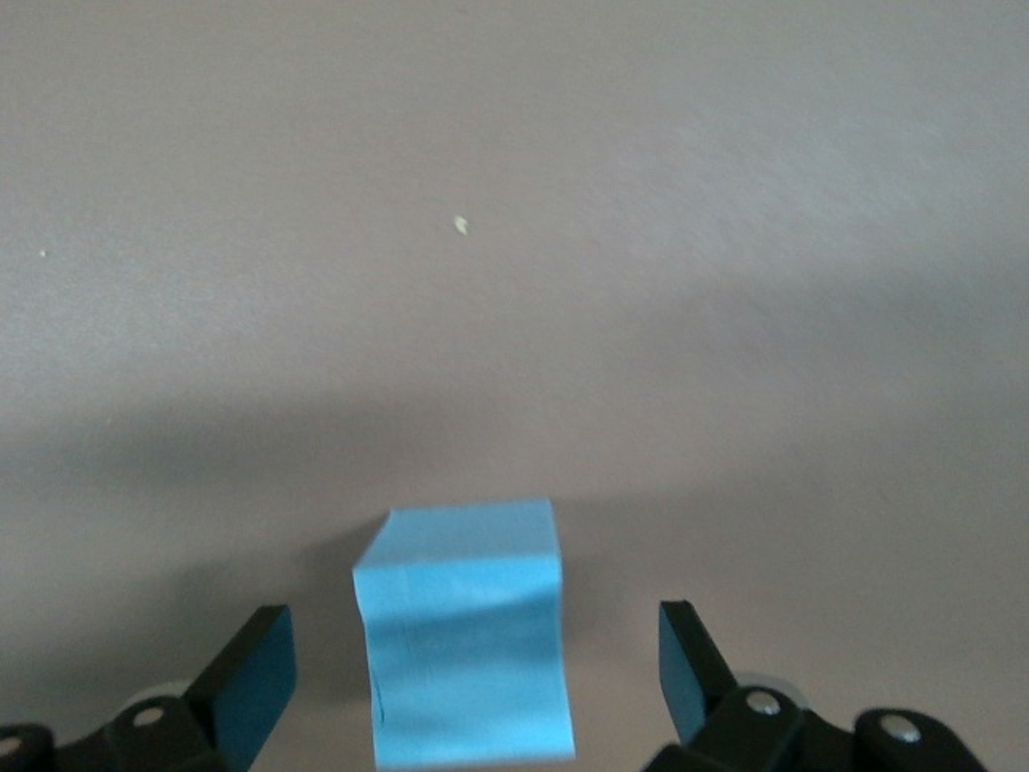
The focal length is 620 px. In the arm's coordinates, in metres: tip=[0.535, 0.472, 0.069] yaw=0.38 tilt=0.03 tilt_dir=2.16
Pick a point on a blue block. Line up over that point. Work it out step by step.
Blue block: at (468, 652)
Spot straight below the gripper: (477, 614)
Gap right in the image ≈ -0.003 m
Gap up in the image ≈ -0.011 m
Image right, in the arm's axes = (cos(yaw), sin(yaw)) = (cos(0.38), sin(0.38)) = (0.929, 0.371)
Image up, in the arm's axes = (-sin(yaw), cos(yaw)) = (-0.371, 0.929)
Move = gap right × image right + gap up × image up = -0.003 × (0.929, 0.371) + (-0.011) × (-0.371, 0.929) = (0.001, -0.011) m
New position = tip + move = (0.535, 0.472) + (0.001, -0.011) = (0.536, 0.461) m
Distance to move = √(0.001² + (-0.011)²) = 0.011 m
Lined up already (within 0.02 m)? 0.011 < 0.02, so yes
